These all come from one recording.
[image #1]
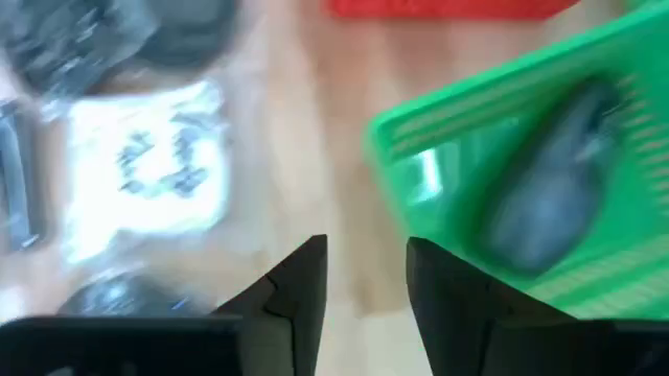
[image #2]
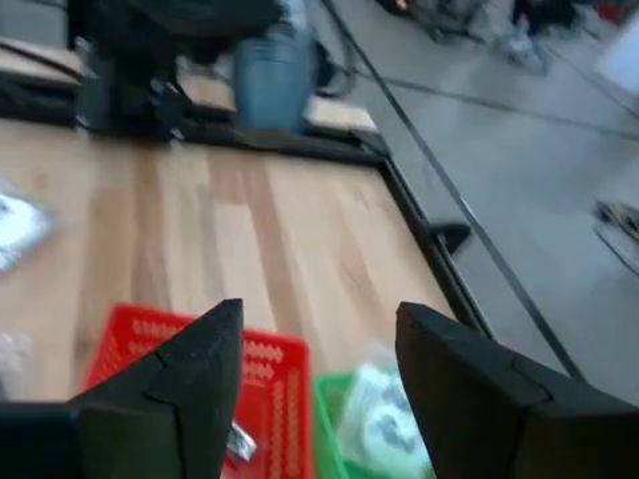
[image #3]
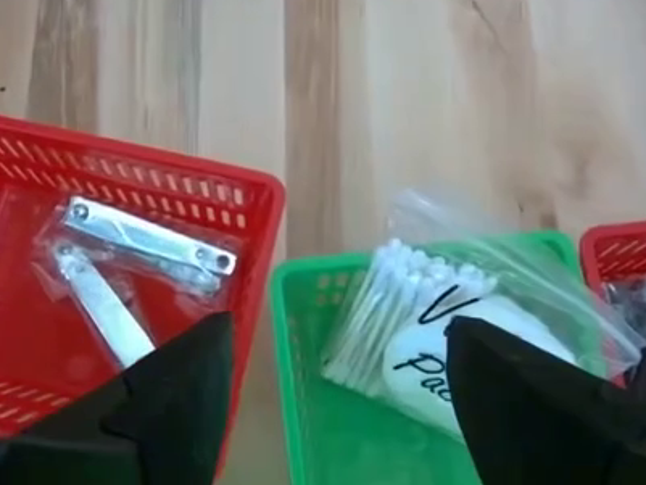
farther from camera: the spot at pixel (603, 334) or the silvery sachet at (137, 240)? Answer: silvery sachet at (137, 240)
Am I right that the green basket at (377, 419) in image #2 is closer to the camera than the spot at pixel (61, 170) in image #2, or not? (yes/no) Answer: yes
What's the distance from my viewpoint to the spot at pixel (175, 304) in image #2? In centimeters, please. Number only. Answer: 38.5
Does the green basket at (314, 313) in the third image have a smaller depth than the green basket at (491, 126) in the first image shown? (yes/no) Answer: no
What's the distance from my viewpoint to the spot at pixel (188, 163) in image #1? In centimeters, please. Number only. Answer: 16.3
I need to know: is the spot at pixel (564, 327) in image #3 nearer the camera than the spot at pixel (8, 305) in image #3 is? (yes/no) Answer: yes
